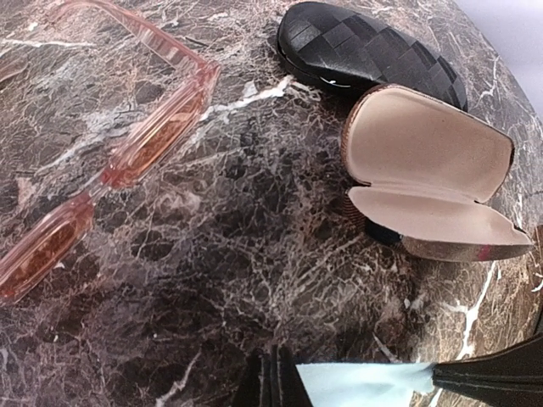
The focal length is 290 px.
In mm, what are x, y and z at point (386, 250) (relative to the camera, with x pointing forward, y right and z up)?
(163, 73, -28)

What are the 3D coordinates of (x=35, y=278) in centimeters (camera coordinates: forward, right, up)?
(10.6, -11.0, -3.5)

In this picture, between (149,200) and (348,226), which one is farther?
(348,226)

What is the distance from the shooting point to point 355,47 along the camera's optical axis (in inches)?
5.97

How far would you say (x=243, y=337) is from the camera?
0.13 m

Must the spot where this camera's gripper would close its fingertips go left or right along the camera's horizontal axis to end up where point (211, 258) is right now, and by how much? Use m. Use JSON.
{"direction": "left", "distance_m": 0.027}

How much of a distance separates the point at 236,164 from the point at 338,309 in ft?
0.31

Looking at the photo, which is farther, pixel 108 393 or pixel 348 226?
pixel 348 226

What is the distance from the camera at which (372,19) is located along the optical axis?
0.16 meters

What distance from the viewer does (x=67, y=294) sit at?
0.11 metres

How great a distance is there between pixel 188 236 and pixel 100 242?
43mm

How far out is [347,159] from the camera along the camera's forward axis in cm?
14.9

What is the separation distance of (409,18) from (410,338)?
313 millimetres

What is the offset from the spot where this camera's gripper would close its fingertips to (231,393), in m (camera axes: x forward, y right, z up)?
(0.028, -0.018, -0.037)

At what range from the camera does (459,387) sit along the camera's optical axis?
0.10 metres

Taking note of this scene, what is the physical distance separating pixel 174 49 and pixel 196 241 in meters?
0.12

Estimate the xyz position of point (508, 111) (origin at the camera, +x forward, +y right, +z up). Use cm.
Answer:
(27.4, 32.0, 12.2)

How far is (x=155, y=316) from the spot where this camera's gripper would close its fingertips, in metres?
0.06

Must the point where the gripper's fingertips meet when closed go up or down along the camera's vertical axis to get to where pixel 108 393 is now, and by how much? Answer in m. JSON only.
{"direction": "down", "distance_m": 0.035}

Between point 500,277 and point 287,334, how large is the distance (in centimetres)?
20.5

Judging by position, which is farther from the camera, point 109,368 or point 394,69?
point 394,69

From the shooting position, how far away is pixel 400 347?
0.15 meters

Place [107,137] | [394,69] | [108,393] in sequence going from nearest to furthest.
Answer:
[108,393]
[107,137]
[394,69]

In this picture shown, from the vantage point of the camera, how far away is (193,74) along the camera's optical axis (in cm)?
15.6

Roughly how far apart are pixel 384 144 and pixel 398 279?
81mm

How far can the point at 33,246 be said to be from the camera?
110mm

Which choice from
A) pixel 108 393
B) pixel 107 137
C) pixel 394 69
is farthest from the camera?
pixel 394 69
